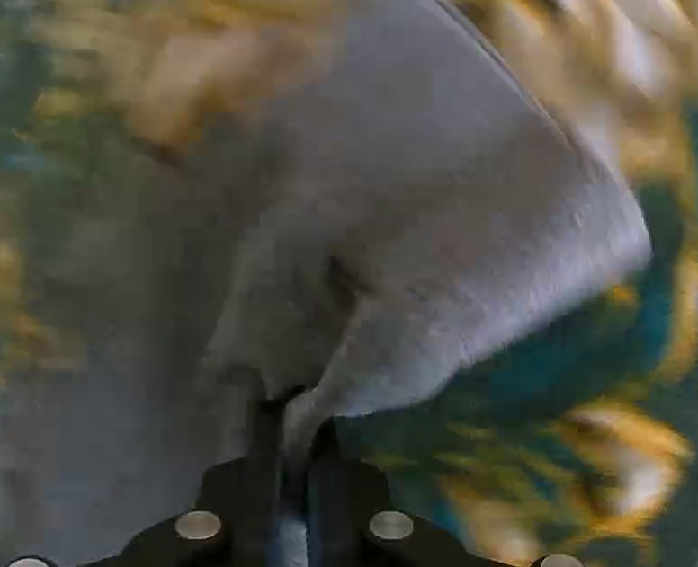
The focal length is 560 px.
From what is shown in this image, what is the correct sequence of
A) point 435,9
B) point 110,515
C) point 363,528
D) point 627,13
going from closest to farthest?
point 363,528 < point 627,13 < point 435,9 < point 110,515

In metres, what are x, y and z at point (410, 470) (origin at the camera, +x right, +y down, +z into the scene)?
(0.018, 0.052, 0.146)

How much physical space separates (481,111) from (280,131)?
0.212ft

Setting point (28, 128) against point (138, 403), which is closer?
point (138, 403)

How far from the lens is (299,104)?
16.2 centimetres

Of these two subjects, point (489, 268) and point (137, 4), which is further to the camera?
point (137, 4)

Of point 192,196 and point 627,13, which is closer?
point 627,13

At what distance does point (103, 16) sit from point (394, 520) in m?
0.256

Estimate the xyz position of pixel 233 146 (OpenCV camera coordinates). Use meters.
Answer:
(-0.039, -0.046, 0.180)

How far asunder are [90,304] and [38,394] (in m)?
0.076

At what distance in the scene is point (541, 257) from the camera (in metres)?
0.117

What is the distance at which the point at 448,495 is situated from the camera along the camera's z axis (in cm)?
14.0

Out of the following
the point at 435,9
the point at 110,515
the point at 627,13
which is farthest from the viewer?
the point at 110,515

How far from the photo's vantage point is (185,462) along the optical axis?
0.634 ft

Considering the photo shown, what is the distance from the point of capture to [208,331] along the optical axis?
0.185 metres

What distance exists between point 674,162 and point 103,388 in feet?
0.748

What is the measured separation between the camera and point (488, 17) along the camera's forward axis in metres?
0.135

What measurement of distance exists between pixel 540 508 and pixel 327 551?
7.2 cm

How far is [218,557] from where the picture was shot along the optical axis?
7.6 cm

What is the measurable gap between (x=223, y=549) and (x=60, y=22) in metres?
0.291

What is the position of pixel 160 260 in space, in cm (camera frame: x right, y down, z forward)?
(-7.1, -0.9, 20.1)

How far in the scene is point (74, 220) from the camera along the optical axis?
0.235 meters

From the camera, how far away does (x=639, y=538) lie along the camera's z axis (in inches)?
4.40
